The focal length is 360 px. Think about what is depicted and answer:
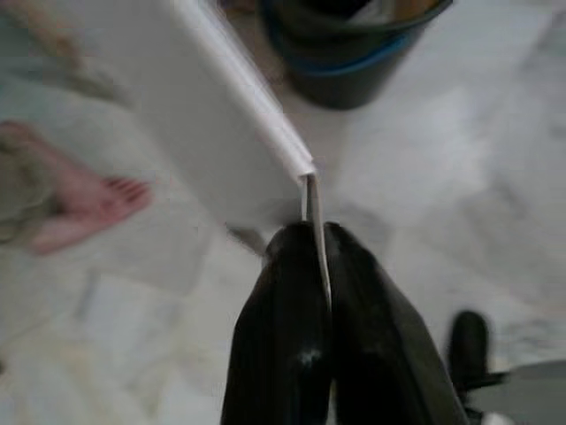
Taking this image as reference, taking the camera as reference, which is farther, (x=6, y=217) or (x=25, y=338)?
(x=25, y=338)

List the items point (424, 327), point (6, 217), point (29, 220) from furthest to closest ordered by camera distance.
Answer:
point (29, 220)
point (6, 217)
point (424, 327)

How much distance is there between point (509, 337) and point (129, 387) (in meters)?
0.690

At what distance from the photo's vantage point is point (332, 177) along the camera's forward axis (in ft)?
2.286

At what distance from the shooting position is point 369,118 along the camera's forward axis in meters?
0.740

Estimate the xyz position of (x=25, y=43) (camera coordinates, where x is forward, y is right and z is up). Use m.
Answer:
(0.830, -0.604, 0.388)

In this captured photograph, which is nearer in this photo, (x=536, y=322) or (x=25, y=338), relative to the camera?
(x=536, y=322)

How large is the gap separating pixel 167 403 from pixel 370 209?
49.8 centimetres

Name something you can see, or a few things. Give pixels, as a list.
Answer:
- bin [354,43]
- flat white board [221,134]

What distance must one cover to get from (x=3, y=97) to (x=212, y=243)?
61.8cm

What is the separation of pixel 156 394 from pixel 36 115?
65.9cm

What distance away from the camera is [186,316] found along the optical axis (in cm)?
64.3

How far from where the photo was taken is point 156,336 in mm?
657

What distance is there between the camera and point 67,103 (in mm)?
812

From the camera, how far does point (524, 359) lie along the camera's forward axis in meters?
0.624

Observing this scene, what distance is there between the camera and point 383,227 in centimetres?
66.6

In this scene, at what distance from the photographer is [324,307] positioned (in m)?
0.062

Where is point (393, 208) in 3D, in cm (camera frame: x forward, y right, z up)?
(67.7, 20.0, 0.6)
